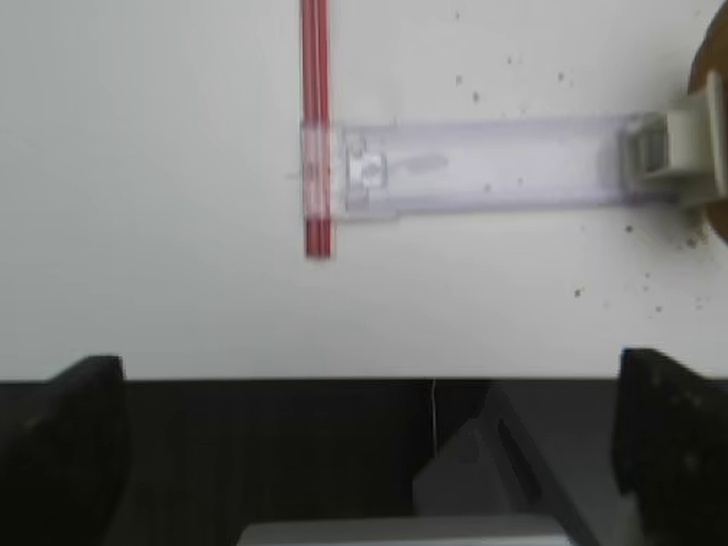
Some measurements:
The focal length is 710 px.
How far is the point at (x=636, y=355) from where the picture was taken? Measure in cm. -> Approximately 11.4 centimeters.
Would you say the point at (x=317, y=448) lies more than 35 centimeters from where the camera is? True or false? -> true
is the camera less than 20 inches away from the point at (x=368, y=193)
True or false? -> true
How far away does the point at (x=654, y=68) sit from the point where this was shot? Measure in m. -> About 0.268 meters.
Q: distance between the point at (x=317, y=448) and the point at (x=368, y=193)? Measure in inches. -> I get 25.6 inches.
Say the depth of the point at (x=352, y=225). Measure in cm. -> The camera is 27.4 centimeters from the point at (x=352, y=225).
